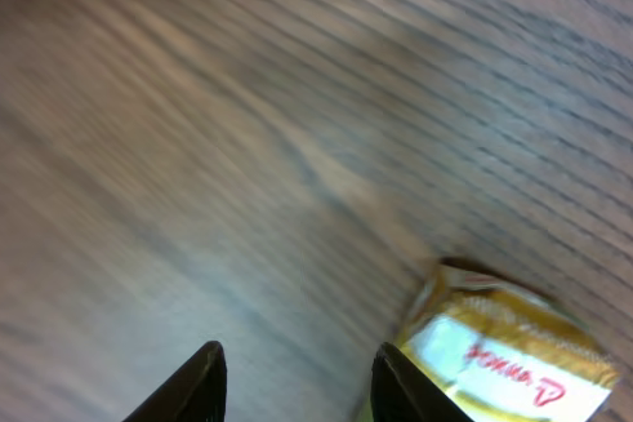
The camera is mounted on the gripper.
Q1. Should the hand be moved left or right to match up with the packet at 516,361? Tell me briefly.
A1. With respect to the fingers, the packet at 516,361 is located on the right.

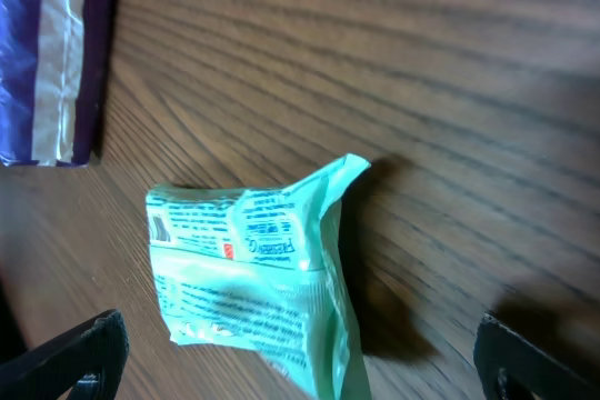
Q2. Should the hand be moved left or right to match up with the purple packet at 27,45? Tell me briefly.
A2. With respect to the fingers, the purple packet at 27,45 is located on the left.

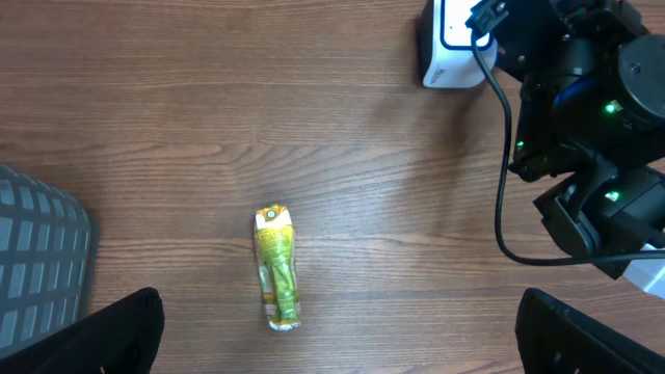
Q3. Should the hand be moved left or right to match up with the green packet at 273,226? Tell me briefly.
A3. With respect to the fingers, the green packet at 273,226 is located on the left.

